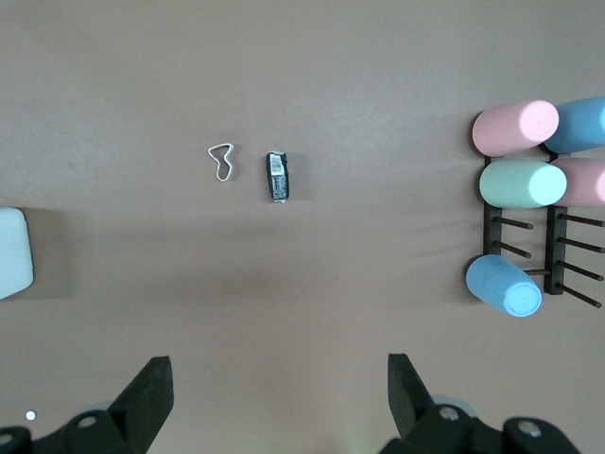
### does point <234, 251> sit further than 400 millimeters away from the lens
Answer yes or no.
Yes.

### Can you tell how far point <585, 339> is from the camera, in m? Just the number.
0.635

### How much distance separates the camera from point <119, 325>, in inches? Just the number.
25.4

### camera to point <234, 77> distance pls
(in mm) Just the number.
581

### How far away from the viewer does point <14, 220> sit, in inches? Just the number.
23.2

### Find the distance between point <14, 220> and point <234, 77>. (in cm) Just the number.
42.6

